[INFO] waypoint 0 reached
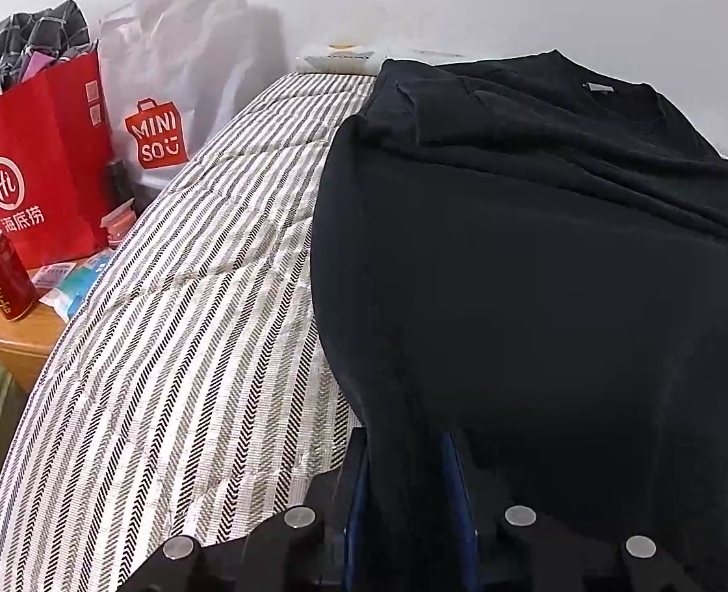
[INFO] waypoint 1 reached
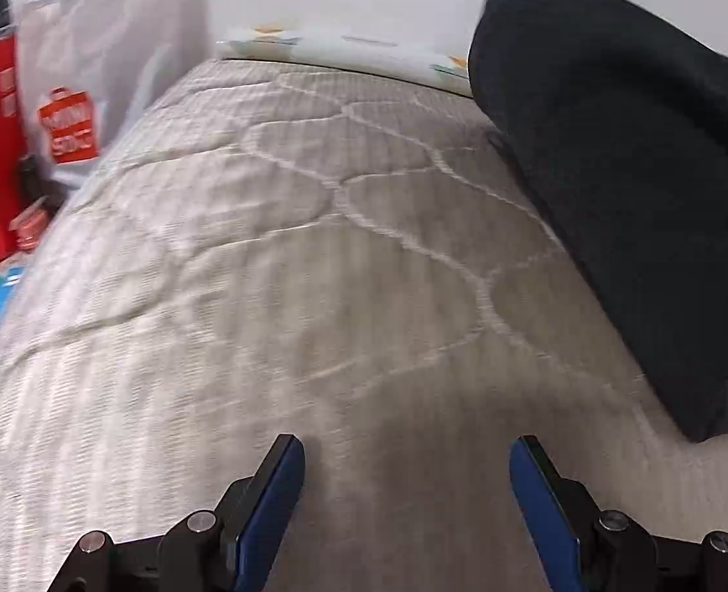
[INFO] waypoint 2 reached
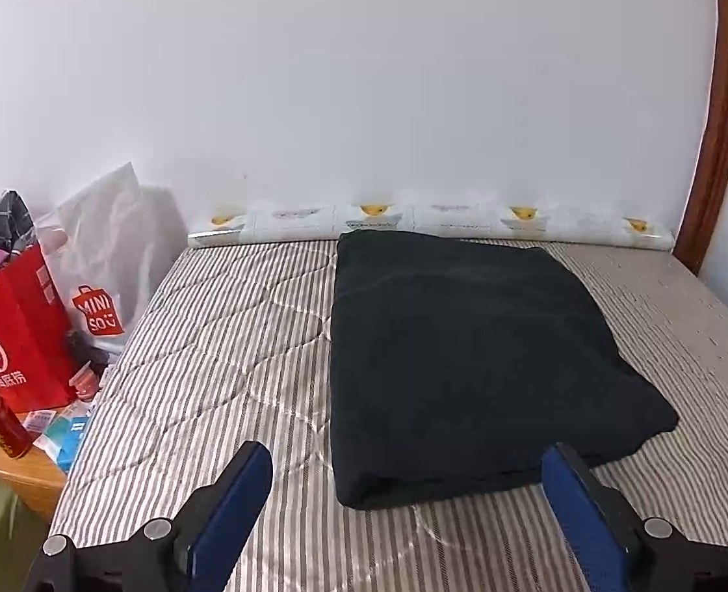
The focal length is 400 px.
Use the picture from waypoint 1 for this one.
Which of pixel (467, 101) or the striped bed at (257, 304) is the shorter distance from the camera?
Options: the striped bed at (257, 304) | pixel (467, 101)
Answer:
the striped bed at (257, 304)
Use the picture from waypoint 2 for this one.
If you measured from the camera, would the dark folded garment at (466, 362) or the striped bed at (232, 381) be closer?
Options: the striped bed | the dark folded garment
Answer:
the dark folded garment
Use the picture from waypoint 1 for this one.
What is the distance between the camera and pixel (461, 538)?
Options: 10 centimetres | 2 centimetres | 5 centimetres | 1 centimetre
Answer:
10 centimetres
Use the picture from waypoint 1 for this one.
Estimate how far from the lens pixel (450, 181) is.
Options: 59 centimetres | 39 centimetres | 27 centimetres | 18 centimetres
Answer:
27 centimetres
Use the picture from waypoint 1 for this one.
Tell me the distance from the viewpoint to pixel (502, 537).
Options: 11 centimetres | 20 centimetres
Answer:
11 centimetres
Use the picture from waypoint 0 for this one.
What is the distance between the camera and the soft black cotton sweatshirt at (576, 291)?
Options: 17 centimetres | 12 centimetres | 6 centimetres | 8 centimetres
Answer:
17 centimetres
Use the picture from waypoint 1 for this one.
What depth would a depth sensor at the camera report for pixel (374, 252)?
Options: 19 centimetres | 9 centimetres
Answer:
19 centimetres
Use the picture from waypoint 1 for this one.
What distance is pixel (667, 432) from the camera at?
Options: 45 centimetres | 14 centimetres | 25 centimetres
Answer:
14 centimetres
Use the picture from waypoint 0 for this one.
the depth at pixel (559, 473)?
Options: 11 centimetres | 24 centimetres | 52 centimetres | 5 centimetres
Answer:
11 centimetres
